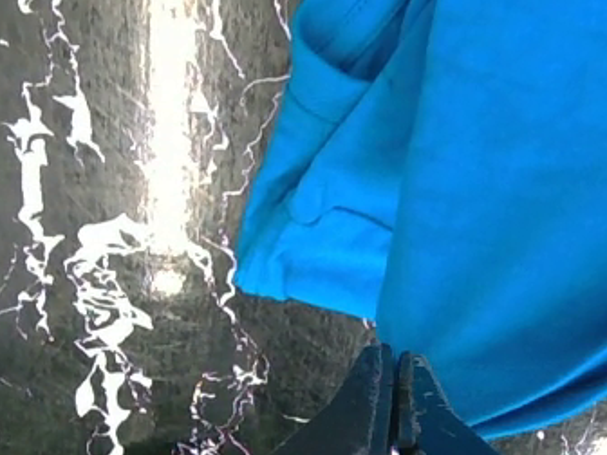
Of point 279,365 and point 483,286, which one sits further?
point 279,365

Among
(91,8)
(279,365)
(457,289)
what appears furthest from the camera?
(279,365)

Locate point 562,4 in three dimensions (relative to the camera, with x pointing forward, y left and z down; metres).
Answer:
(0.172, -0.065, -0.056)

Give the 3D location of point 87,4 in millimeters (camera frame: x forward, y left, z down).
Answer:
(213, 60, -62)

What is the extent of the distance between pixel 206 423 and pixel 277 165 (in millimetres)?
114

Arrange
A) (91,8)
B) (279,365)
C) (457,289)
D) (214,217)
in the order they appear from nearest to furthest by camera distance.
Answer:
(457,289) → (91,8) → (214,217) → (279,365)

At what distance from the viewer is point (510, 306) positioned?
6.67 inches

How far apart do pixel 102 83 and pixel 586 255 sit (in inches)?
5.84

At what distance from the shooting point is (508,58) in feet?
0.569

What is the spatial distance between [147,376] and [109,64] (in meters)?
0.112

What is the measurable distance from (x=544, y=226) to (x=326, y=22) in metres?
0.085

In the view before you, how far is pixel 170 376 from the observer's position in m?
0.265

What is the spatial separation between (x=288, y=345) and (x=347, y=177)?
0.259ft

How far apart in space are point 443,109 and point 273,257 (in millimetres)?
74

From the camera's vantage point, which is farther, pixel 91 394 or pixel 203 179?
pixel 91 394

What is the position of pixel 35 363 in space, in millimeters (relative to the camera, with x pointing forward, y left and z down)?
(264, 95, 49)

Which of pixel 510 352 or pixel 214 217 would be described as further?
pixel 214 217

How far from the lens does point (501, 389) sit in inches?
6.55

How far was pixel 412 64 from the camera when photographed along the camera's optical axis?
194 millimetres

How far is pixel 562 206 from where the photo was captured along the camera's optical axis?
0.176m

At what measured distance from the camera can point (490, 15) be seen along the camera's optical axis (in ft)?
0.564

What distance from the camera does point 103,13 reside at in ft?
0.701

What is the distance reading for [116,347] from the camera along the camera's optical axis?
0.853ft
